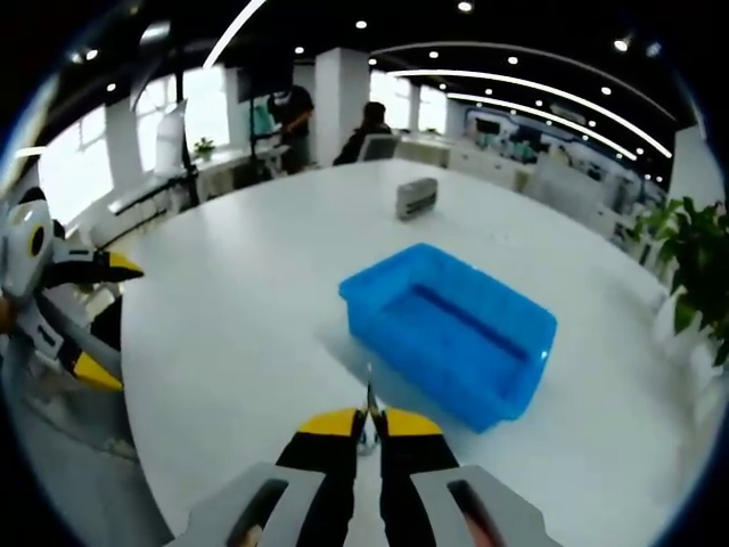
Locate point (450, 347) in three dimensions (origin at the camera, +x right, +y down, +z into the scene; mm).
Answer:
(78, 54, 214)

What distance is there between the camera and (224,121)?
2754 millimetres

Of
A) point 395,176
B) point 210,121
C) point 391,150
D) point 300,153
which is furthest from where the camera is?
point 210,121

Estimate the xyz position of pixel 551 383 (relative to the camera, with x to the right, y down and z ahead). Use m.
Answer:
(0.184, 0.094, 0.175)

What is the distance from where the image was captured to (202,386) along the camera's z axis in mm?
166

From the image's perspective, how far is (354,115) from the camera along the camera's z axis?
3.285m

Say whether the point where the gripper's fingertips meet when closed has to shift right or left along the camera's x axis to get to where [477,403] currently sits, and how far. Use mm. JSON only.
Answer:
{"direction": "right", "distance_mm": 69}

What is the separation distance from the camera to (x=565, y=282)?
0.309 metres

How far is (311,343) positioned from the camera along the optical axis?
0.216m

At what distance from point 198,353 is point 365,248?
10.31 inches

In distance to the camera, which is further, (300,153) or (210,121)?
(210,121)

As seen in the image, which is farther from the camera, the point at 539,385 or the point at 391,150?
the point at 391,150

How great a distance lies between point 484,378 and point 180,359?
0.295 m

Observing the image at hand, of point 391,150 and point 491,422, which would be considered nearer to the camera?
point 491,422

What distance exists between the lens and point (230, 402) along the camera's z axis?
16.0cm

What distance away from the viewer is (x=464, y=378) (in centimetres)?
13.8

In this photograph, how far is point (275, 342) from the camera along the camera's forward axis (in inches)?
8.42

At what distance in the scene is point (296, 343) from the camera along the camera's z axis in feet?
0.704

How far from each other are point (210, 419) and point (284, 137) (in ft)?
8.191

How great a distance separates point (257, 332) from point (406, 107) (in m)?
6.292

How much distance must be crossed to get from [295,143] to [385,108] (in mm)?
1164

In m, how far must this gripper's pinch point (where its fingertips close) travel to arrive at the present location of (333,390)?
0.066

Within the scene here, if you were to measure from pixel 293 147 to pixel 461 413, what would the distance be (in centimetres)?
259.9

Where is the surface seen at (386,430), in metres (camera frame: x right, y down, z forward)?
(0.007, 0.054, 0.082)

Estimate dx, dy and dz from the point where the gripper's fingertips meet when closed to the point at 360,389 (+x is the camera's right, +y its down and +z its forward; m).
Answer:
(-0.010, 0.018, 0.056)

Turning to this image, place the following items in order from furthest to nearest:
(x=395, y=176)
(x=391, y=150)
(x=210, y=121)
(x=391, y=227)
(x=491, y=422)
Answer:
(x=210, y=121) → (x=391, y=150) → (x=395, y=176) → (x=391, y=227) → (x=491, y=422)

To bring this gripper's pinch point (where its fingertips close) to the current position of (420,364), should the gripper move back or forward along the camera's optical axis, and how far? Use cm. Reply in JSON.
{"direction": "forward", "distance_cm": 3.8}
